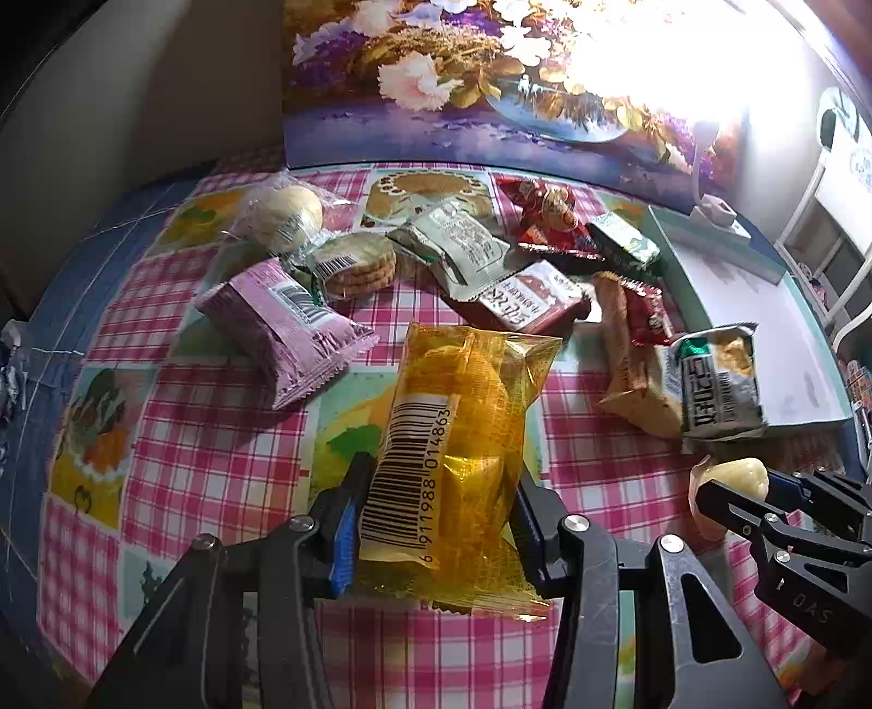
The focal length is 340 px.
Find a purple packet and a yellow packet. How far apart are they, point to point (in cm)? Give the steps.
Purple packet: pixel (301, 343), depth ~ 15.3 cm
Yellow packet: pixel (446, 476), depth ~ 9.4 cm
Offset in the image plane ~ 8.2 cm
Depth offset = 15.3 - 9.4 = 5.9 cm
Total distance = sqrt(offset in the image plane**2 + depth offset**2) = sqrt(8.2**2 + 5.9**2) = 10.1 cm
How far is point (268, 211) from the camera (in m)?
0.204
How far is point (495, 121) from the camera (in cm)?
28.1
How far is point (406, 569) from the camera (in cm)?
9.0
